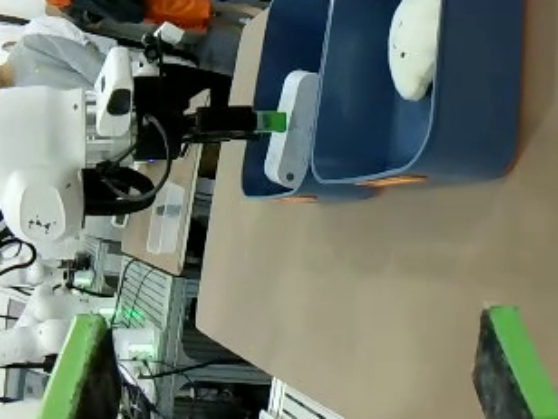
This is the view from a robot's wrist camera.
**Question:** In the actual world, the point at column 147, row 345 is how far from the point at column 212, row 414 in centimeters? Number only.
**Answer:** 57.7

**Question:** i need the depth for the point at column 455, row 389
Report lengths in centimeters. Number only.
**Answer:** 55.6

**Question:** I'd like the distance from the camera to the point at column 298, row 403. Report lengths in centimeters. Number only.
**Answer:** 113.1

